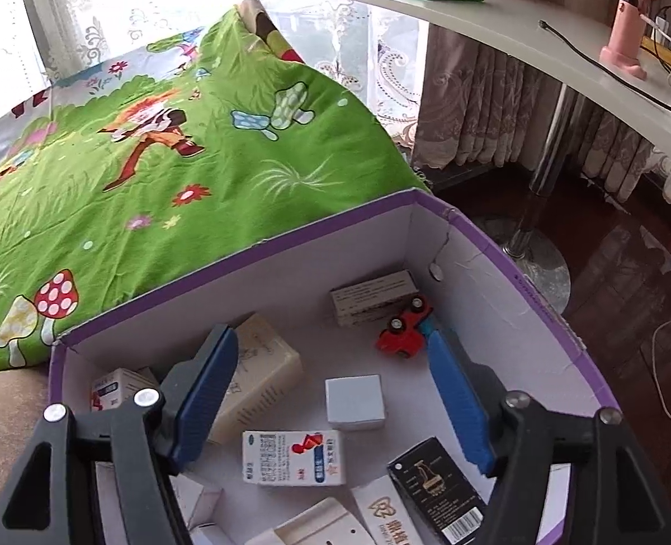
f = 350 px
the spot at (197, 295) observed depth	8.8 inches.
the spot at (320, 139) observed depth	11.5 inches.
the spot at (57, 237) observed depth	10.1 inches.
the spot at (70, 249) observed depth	9.7 inches.
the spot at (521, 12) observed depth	14.8 inches.
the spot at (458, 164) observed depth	41.1 inches.
